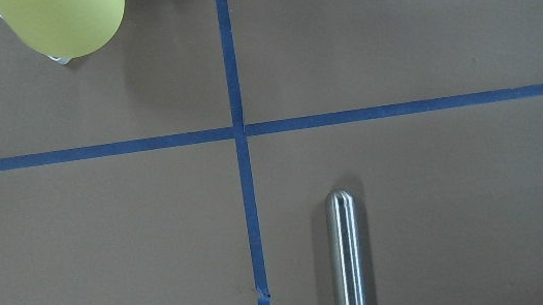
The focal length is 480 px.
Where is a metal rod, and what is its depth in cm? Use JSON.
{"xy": [342, 212], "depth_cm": 38.3}
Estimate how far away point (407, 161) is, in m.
0.40
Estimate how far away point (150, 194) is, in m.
0.39
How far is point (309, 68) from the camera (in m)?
0.40
